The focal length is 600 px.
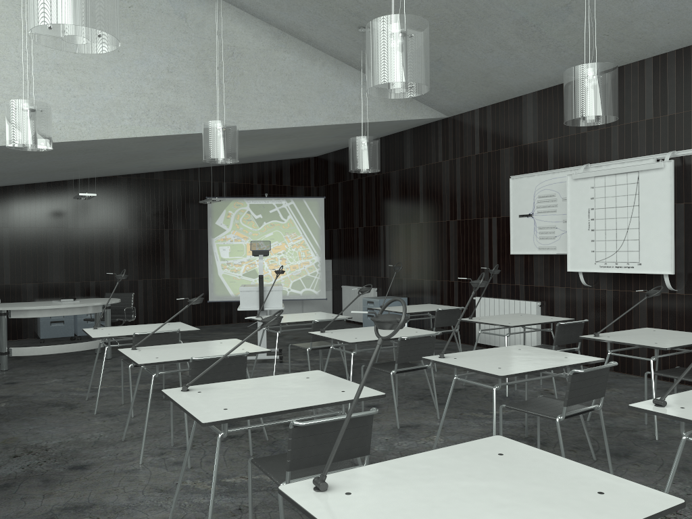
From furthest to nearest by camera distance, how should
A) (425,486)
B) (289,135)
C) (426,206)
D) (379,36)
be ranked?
(426,206) > (289,135) > (379,36) > (425,486)

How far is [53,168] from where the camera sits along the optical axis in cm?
803

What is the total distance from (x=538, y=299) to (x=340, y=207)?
4.91 metres

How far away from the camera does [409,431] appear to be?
4448 millimetres

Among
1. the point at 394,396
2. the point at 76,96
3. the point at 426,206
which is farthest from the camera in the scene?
the point at 426,206

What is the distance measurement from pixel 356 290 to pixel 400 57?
7.65 meters

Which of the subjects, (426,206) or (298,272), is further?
(298,272)

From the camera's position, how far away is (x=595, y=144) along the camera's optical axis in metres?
6.60

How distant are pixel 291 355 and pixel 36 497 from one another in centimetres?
453

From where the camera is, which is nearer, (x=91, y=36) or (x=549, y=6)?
(x=91, y=36)

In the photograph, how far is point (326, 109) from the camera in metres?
7.62

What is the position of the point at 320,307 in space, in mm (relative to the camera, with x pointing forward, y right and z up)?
(11477, -485, -912)

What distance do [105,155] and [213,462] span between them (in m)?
4.93

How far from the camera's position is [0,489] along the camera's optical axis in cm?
345

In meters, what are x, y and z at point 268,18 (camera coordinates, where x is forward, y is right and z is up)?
(7.14, -0.92, 2.87)

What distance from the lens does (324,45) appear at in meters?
7.46

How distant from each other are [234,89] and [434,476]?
237 inches

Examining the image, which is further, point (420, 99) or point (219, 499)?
point (420, 99)

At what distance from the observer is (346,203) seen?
11108 mm

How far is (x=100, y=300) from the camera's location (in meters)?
7.71

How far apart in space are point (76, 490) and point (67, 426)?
139cm

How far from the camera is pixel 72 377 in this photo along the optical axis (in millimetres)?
6511

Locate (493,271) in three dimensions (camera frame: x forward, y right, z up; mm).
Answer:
(5715, 1408, -113)
